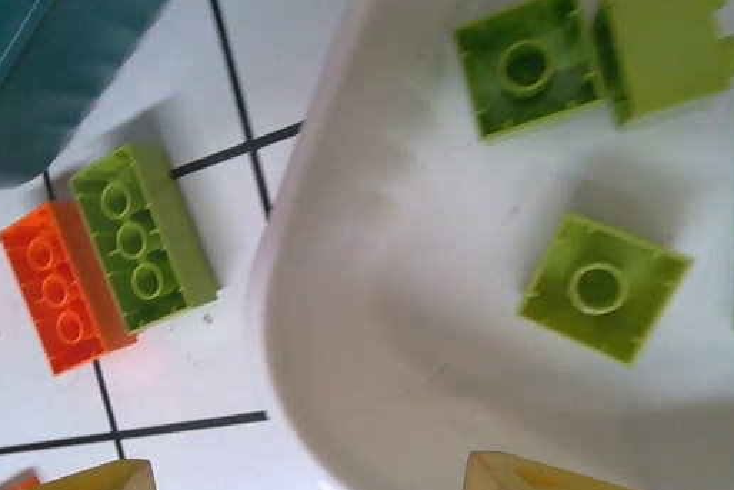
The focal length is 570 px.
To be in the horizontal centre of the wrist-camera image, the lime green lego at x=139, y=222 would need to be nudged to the right.
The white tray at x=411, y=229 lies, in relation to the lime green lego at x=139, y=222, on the right side of it in the image.
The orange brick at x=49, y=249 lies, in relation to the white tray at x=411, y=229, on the left side of it in the image.
